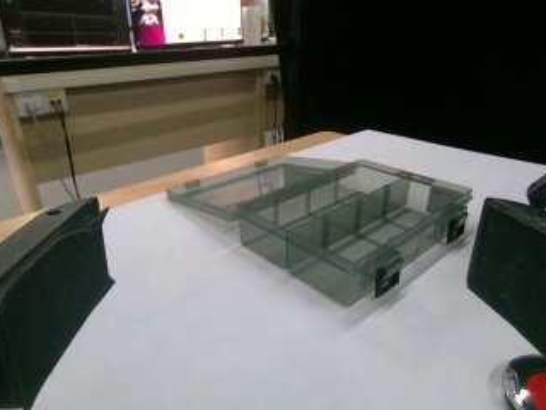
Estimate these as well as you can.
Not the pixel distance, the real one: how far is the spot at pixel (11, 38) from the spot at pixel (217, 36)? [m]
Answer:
Approximately 0.95 m
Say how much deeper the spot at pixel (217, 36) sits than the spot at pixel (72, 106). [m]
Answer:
Approximately 0.55 m
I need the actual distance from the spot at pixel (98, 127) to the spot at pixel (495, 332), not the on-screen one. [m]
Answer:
Approximately 1.54 m
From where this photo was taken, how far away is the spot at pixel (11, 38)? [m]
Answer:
Approximately 1.46 m
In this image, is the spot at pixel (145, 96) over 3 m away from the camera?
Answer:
No
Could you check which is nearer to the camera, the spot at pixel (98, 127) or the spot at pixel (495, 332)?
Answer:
The spot at pixel (495, 332)
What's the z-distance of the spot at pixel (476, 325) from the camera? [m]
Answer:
Approximately 0.26 m
